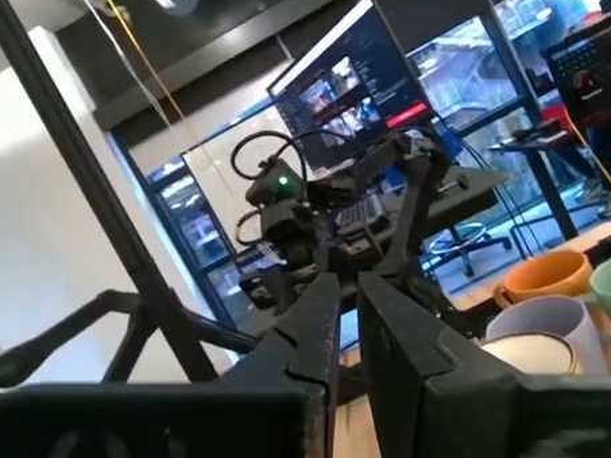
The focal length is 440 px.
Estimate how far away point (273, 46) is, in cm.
338.3
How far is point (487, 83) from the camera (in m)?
3.337
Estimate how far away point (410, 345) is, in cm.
6.8
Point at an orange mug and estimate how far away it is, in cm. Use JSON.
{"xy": [549, 269], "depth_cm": 50.0}
